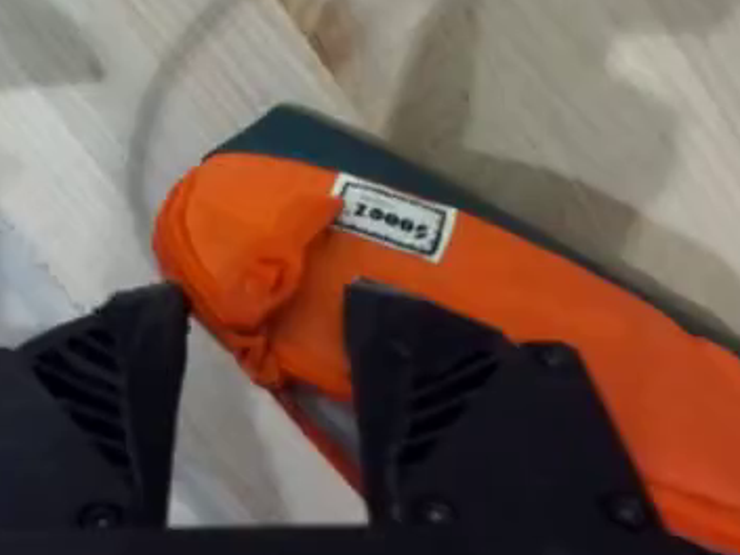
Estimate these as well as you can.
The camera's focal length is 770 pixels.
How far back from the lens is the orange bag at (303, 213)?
22.7 cm
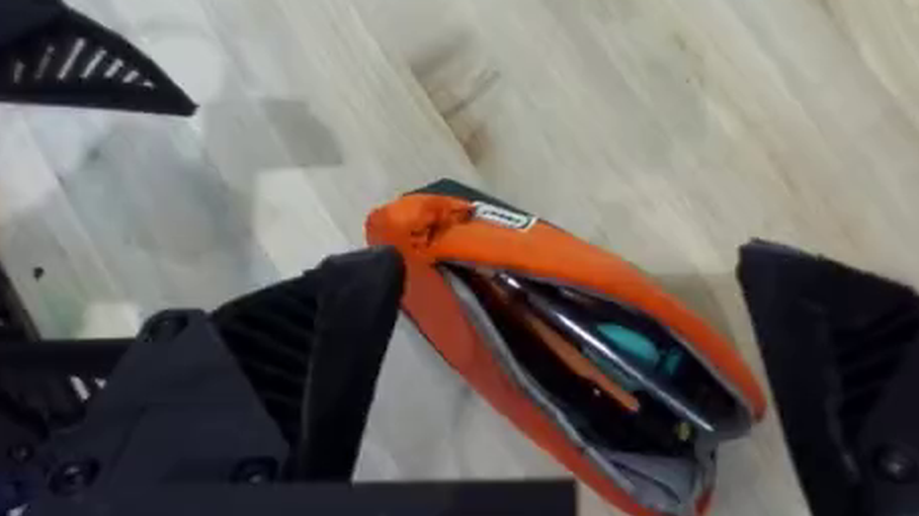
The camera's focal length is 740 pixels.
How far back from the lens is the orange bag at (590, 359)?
40.2 cm
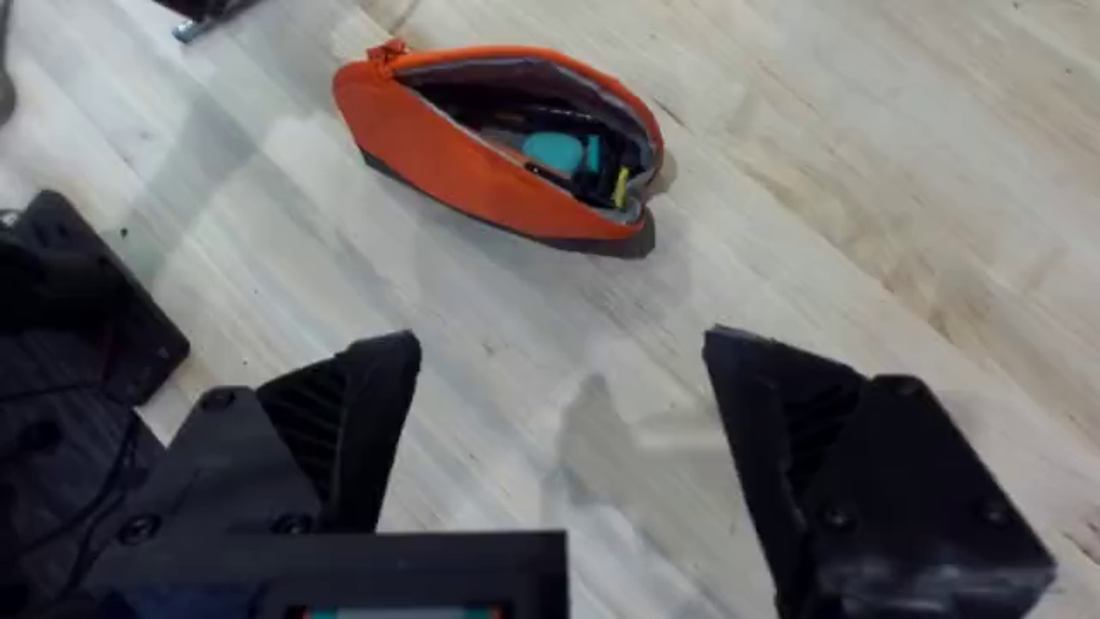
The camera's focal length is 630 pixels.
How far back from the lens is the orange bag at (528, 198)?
37.4 cm
